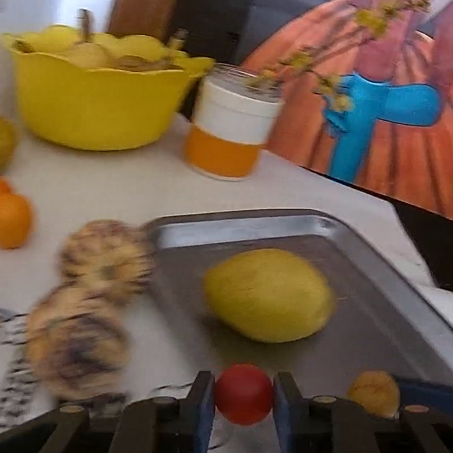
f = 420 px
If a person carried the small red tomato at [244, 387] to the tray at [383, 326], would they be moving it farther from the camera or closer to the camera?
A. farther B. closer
A.
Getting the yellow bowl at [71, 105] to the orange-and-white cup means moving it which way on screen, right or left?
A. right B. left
A.
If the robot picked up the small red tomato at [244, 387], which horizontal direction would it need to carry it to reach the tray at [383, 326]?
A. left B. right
B.
